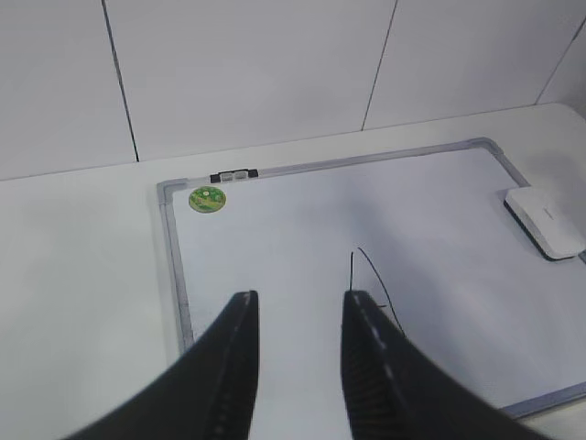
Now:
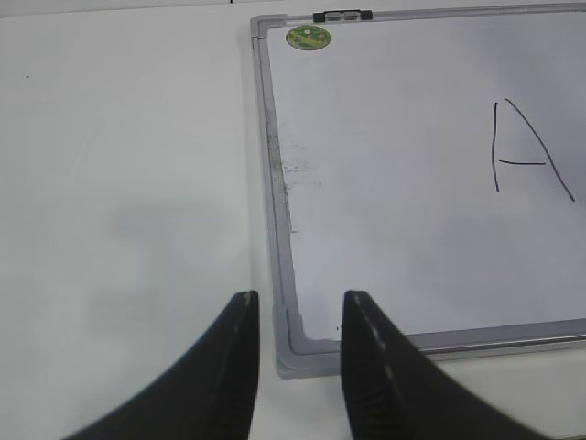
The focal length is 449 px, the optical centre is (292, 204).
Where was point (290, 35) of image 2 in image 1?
[192, 197]
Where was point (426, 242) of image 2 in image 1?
[306, 391]
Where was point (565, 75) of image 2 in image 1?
[399, 221]
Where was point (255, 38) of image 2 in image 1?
[162, 205]
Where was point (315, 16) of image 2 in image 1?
[211, 177]
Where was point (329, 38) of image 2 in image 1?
[224, 198]
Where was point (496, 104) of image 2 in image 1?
[352, 253]
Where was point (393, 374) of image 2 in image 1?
on the gripper
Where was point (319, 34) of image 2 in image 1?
[215, 195]
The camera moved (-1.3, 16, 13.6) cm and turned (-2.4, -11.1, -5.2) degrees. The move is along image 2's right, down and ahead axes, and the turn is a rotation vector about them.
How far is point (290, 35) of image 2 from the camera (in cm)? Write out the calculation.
Same point in image 1: (192, 197)
Lens distortion: small
Corrected for the turn = (192, 197) rotated by (2.4, 11.1, 5.2) degrees = (282, 174)
Shift in y = 174 - 35 = 139 px
Pixels from centre = 174 - 204 = -30 px
Depth = (focal length * move down - pixels from centre * move ahead) / shift = (449 * 16 - (-30) * 13.6) / 139 = (7184 - (-408)) / 139 = 7592 / 139 = 54.6 cm
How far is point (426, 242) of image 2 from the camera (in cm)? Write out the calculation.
Same point in image 1: (306, 391)
Lens distortion: small
Corrected for the turn = (306, 391) rotated by (2.4, 11.1, 5.2) degrees = (377, 377)
Shift in y = 377 - 242 = 135 px
Pixels from centre = 377 - 204 = 173 px
Depth = (focal length * move down - pixels from centre * move ahead) / shift = (449 * 16 - 173 * 13.6) / 135 = (7184 - 2352.8) / 135 = 4831.2 / 135 = 35.8 cm
